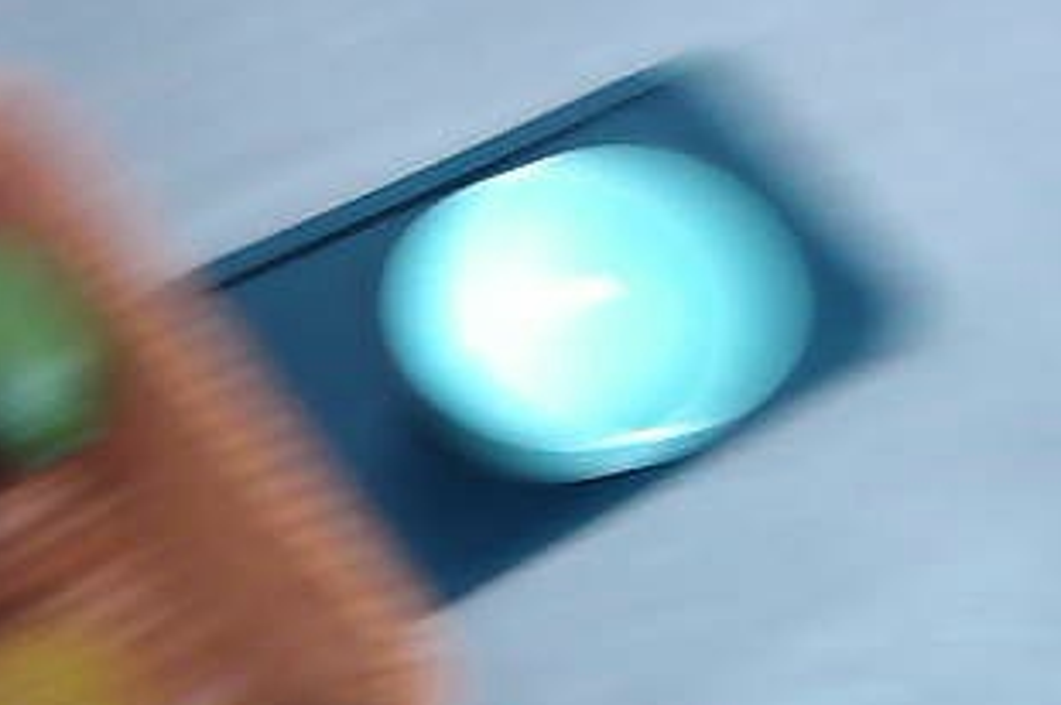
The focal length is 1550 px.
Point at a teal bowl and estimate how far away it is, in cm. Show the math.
Position in the image: (600, 306)
Edges: (547, 157), (648, 462)
Size in pixels = sqrt((648 - 547)^2 + (462 - 157)^2) = 321 px
Real size: about 11.9 cm
Distance = focal length * real size / size in pixels = 1550 * 11.9 / 321 = 57.5 cm
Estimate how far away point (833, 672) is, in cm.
53.4
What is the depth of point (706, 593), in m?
0.544
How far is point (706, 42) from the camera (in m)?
0.679
